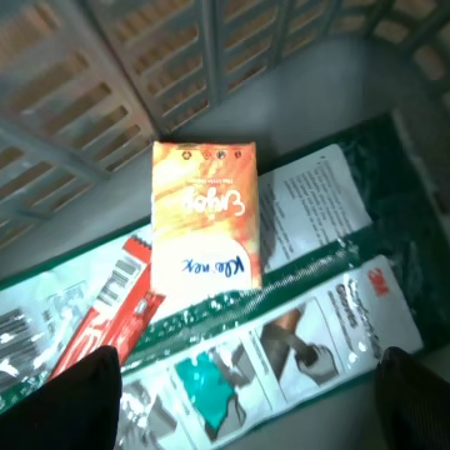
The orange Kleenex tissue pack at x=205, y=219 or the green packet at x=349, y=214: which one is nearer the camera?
Of the orange Kleenex tissue pack at x=205, y=219 and the green packet at x=349, y=214, nearest the camera position is the orange Kleenex tissue pack.
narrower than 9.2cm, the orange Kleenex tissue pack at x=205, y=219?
yes
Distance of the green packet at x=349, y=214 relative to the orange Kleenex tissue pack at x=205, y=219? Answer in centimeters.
The distance from the orange Kleenex tissue pack at x=205, y=219 to the green packet at x=349, y=214 is 8.6cm.
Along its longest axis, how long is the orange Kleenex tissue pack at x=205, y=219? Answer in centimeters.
From one end to the other, the orange Kleenex tissue pack at x=205, y=219 is roughly 7.4cm.
